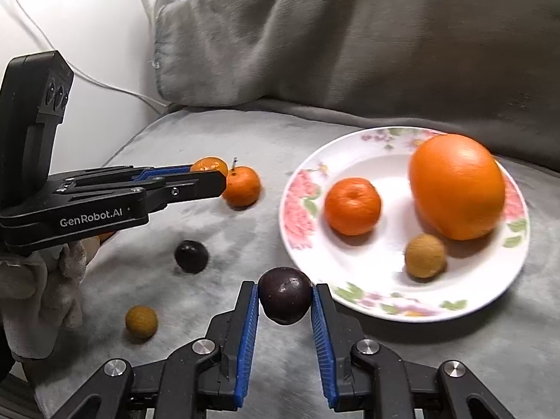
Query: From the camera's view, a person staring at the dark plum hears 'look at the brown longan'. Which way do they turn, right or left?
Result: Right
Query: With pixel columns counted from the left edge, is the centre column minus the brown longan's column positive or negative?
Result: Negative
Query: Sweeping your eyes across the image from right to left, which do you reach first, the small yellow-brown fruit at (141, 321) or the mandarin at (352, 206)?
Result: The mandarin
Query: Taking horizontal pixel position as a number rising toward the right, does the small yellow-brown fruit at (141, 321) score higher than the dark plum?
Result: No
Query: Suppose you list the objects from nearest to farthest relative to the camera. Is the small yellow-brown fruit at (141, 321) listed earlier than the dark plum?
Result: No
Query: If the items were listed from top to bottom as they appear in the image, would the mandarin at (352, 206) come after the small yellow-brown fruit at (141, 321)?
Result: No
